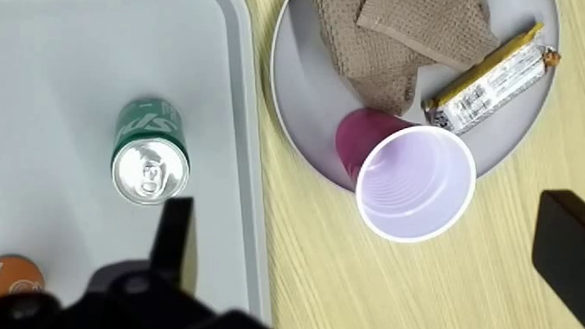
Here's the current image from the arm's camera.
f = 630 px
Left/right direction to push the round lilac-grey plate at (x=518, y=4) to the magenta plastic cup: left.
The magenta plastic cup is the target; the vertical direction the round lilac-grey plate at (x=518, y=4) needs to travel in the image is down.
